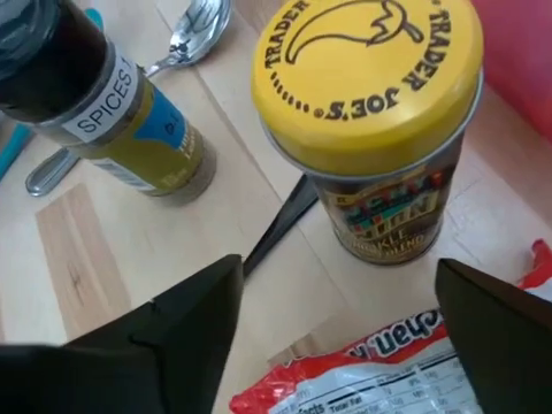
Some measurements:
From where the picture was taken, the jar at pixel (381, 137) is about 0.066 metres away.
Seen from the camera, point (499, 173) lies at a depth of 0.158 metres.
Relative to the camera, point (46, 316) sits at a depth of 0.212 metres.
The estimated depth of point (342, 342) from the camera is 0.156 metres.
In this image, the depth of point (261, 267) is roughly 0.180 metres.
